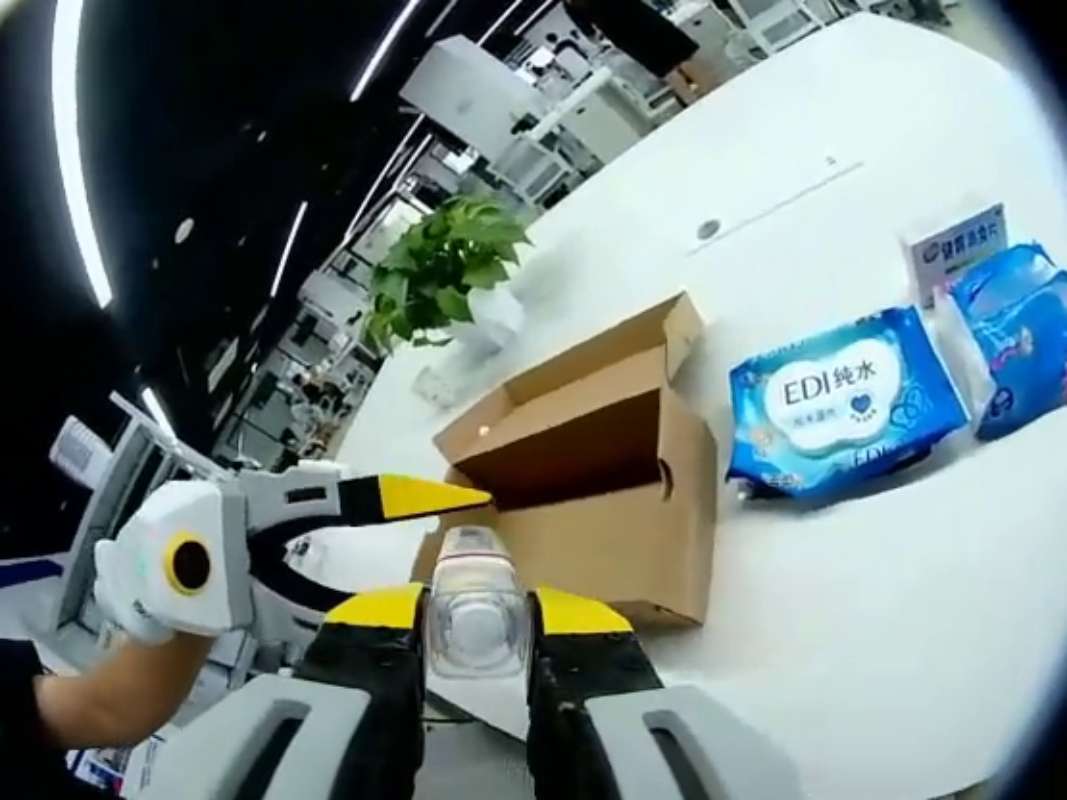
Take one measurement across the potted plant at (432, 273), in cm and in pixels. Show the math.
Physical size ≈ 24.0 cm
Endpoints: (376, 269), (506, 279)
Size in pixels = √((506 - 376)² + (279 - 269)²) = 130 px
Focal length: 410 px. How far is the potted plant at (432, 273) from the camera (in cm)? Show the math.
Depth = focal length × physical size / size in pixels = 410 × 24.0 / 130 = 75.7 cm
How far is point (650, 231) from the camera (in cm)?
57.8
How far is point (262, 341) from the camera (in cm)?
583.6
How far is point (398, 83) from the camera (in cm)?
437.6
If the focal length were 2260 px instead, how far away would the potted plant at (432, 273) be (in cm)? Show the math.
Depth = focal length × physical size / size in pixels = 2260 × 24.0 / 130 = 417.2 cm
